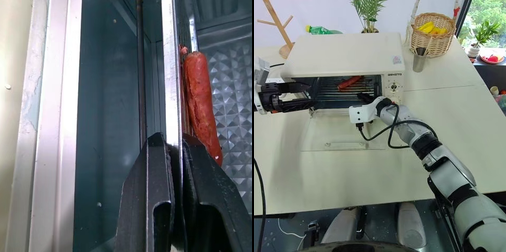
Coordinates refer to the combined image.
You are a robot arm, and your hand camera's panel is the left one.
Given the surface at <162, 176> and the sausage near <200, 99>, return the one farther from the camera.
The sausage near <200, 99>
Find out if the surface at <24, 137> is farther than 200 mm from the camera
No
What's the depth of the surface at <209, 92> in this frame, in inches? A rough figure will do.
About 4 in
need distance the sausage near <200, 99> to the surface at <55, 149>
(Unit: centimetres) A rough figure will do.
About 8 cm
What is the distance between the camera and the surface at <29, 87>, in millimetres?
About 102 mm
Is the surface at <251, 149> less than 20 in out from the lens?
Yes
